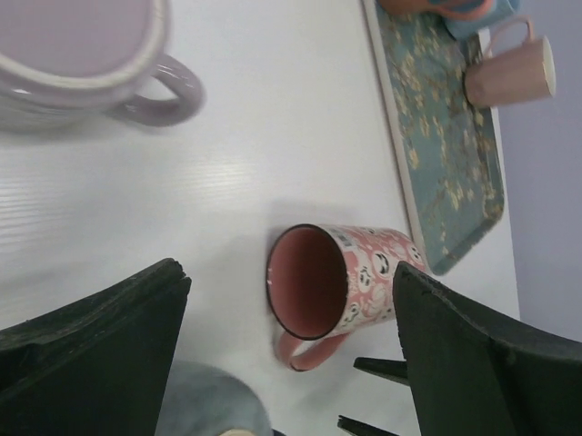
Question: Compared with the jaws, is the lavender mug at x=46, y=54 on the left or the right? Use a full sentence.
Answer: From the hand's current position, the lavender mug at x=46, y=54 is to the left.

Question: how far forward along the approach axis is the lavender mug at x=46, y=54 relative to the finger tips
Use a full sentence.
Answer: In the gripper's forward direction, the gap from the tips to the lavender mug at x=46, y=54 measures 61 mm.

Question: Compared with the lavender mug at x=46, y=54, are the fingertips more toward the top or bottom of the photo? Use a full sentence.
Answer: The fingertips are nearer the bottom of the photo than the lavender mug at x=46, y=54.

